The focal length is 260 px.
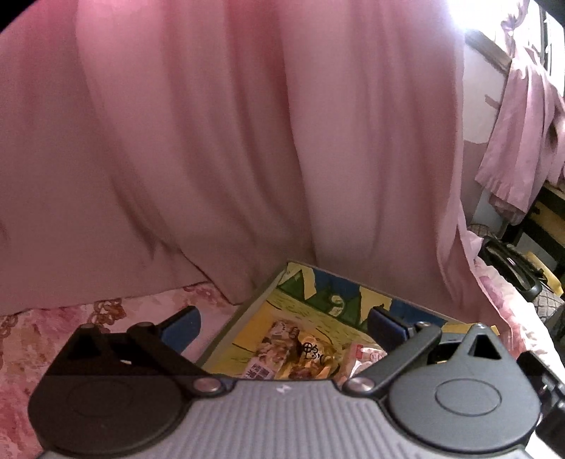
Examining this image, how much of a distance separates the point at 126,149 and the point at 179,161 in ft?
0.253

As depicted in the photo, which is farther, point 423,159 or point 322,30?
point 423,159

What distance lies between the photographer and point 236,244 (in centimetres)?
41.7

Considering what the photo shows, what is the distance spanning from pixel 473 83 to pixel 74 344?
28.52 inches

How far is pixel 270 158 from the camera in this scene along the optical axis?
368mm

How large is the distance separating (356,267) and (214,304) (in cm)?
23.9

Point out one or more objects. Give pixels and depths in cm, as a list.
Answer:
- pink curtain (212, 141): 32.8 cm
- colourful cartoon-printed box (328, 300): 37.2 cm
- floral bedspread (88, 314): 26.3 cm

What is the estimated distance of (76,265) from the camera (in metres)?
0.305

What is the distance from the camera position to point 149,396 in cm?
5.0

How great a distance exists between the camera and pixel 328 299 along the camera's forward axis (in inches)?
14.69

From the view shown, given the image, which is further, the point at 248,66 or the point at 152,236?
the point at 152,236

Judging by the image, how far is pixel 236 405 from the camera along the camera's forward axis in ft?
0.174

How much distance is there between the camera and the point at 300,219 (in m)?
0.408

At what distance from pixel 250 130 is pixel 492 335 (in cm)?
36.2

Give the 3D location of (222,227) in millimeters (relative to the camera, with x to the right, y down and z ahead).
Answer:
(-96, -28, 396)

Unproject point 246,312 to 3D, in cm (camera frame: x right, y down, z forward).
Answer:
(-4.8, 8.5, 32.3)

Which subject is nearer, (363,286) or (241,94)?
(241,94)

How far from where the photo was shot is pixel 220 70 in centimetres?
28.2
